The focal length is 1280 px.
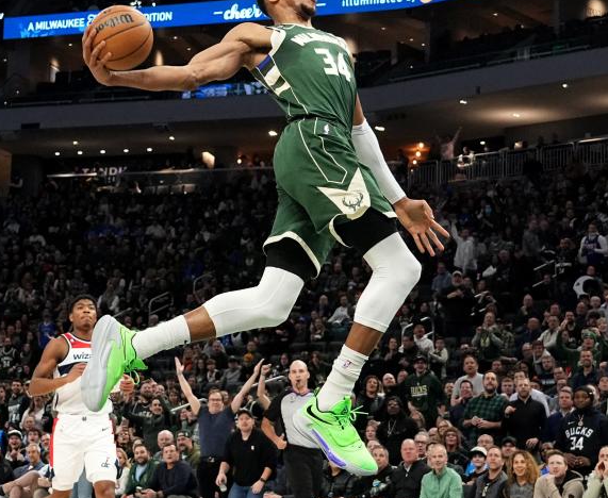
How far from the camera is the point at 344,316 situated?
20618mm

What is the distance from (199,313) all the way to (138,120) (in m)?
31.9

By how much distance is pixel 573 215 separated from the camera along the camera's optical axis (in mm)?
24368

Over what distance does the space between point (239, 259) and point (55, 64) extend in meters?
16.8

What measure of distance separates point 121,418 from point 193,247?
1341cm

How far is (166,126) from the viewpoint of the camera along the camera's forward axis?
36.9 m

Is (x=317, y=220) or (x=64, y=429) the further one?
(x=64, y=429)

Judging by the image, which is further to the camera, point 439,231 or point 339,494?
point 339,494

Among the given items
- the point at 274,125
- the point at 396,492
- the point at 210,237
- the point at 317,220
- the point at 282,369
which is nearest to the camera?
the point at 317,220

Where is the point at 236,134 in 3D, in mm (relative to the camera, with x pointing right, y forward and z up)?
(-2018, 38332, 3447)

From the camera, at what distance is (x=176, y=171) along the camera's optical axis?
121 feet

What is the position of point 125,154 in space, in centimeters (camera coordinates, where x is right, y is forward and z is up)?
(-590, 4182, 311)

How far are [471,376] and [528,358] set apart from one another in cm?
173

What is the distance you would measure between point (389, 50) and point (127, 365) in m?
33.1

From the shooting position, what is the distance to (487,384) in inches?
562

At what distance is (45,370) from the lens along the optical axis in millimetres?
10033

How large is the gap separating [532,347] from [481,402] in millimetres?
2353

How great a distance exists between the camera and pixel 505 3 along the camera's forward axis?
35329mm

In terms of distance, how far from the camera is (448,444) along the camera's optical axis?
1355 centimetres

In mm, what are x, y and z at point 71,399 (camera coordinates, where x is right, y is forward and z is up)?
(-1900, 10365, -1235)

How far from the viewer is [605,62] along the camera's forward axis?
3000 cm

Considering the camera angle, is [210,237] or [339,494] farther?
[210,237]

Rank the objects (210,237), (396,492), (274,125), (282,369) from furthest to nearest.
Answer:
(274,125) > (210,237) > (282,369) > (396,492)
